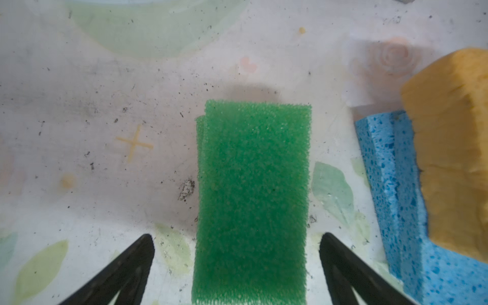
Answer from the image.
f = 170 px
Query: Tracing a straight line with your finger from the green sponge at (253,139) toward the blue sponge at (432,265), do you move right or left?
Result: Right
Query: If the photo were flipped upside down, which of the green sponge at (253,139) or the blue sponge at (432,265) would end up nearer the top edge?
Result: The blue sponge
Query: Trimming the picture strip by strip from its bottom, does the blue sponge at (432,265) survive longer than the green sponge at (253,139)?
Result: No
Query: Printed on a clear overhead transparency and flipped over, which side of the green sponge at (253,139) would the blue sponge at (432,265) show up on, right or left?
Result: Left
